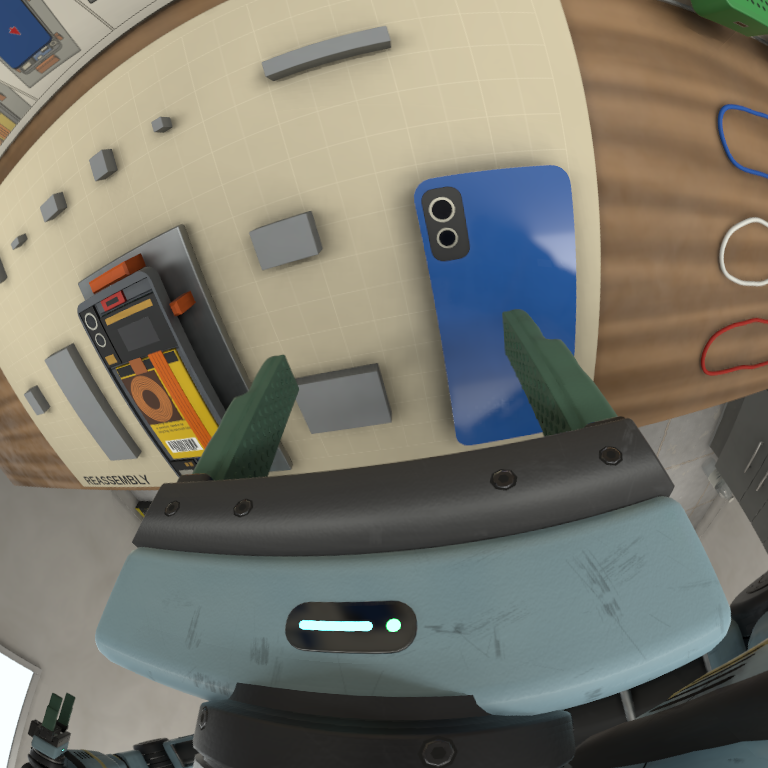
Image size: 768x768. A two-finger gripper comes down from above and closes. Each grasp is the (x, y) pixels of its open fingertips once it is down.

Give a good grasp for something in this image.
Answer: [[50, 184], [63, 228]]

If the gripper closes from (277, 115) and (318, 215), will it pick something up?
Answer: No

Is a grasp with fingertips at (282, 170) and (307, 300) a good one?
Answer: Yes

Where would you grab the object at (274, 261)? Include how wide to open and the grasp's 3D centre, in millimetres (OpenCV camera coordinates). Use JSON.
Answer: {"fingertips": [[276, 199], [301, 277]], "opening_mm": 45, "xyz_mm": [-50, -76, 171]}

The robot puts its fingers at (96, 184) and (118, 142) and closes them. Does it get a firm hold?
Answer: Yes

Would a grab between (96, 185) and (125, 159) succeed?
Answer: Yes

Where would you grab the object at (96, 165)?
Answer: [[90, 177], [125, 150]]

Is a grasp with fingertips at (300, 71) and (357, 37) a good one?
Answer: No

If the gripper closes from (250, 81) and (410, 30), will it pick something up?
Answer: Yes

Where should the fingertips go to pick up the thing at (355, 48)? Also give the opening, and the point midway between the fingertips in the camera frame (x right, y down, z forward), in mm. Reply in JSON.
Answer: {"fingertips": [[321, 28], [336, 81]], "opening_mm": 32, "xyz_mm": [-26, -156, 116]}

